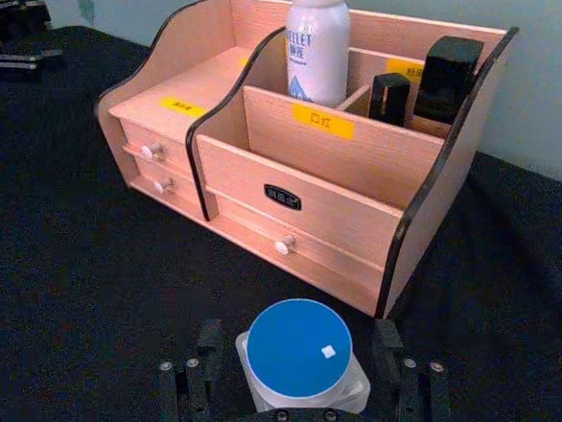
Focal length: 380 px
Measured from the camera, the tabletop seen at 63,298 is 0.29 meters away.
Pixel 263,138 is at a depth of 0.32 meters.
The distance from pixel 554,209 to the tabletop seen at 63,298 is 0.41 meters.
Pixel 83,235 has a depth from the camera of 0.34 meters.
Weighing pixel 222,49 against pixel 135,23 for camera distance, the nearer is pixel 222,49.
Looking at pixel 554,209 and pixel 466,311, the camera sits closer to pixel 466,311.
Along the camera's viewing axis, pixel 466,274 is 0.28 meters out.
